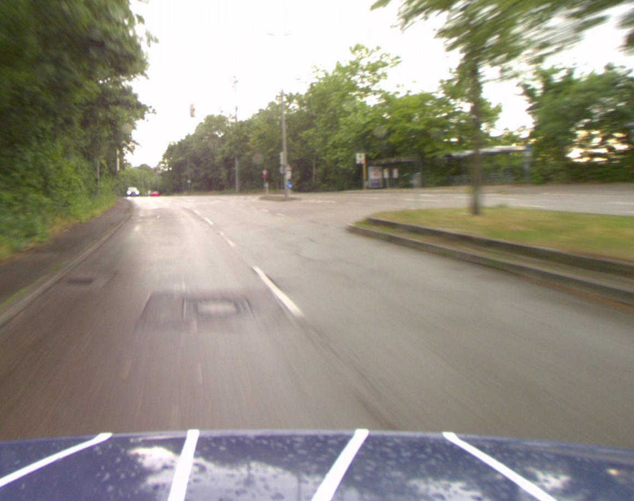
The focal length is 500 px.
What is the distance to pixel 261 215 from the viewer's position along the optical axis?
981 inches

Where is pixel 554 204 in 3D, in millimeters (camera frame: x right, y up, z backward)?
(9820, 2168, -24871)

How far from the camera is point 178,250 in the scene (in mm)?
11628

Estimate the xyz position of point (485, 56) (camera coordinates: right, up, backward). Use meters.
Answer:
(3.52, 4.30, -11.72)

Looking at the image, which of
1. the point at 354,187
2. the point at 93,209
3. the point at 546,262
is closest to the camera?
the point at 546,262

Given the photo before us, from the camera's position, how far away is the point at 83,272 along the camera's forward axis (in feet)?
29.0

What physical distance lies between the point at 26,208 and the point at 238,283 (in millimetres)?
6462

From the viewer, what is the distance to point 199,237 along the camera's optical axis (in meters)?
15.7

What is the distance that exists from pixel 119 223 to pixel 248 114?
2406 inches

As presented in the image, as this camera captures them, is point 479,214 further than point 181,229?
No

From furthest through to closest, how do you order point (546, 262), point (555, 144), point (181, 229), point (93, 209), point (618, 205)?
point (555, 144)
point (618, 205)
point (93, 209)
point (181, 229)
point (546, 262)

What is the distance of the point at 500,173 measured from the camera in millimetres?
41006

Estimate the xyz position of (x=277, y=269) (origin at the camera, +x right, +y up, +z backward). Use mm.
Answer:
(-890, -379, -10196)

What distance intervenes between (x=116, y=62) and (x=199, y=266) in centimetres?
459

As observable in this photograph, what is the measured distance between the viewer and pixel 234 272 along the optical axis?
32.6 ft

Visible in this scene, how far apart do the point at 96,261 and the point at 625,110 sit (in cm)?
3366

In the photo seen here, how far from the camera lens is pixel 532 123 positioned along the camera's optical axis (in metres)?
41.6

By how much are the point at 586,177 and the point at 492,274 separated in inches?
1242

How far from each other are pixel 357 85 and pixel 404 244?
4312 centimetres

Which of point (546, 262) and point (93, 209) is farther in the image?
point (93, 209)

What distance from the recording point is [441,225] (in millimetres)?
14268

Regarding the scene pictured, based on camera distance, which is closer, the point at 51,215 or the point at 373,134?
the point at 51,215

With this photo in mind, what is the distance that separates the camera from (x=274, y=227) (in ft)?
61.1
